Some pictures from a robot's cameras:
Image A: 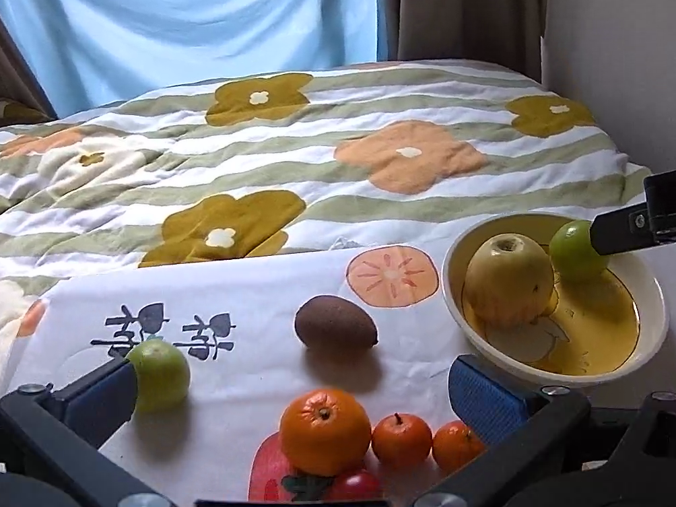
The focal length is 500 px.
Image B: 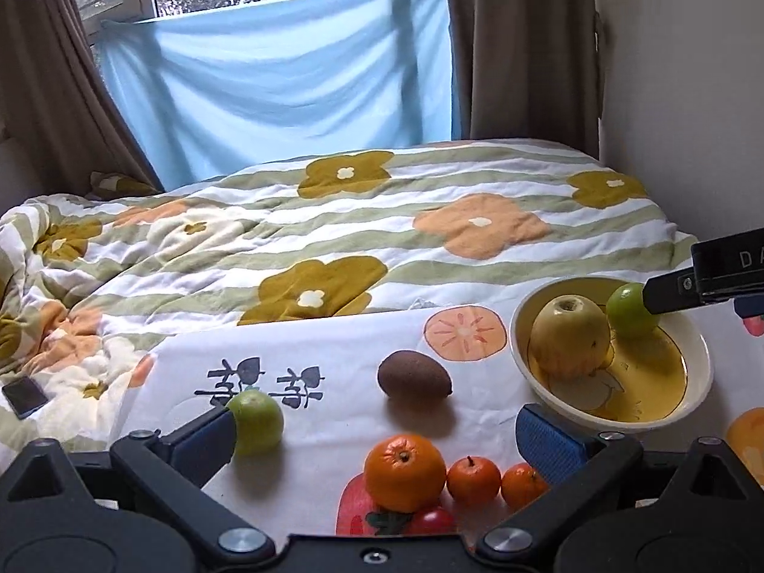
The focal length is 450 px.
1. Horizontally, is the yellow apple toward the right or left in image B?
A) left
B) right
B) right
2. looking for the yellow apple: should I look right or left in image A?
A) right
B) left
A) right
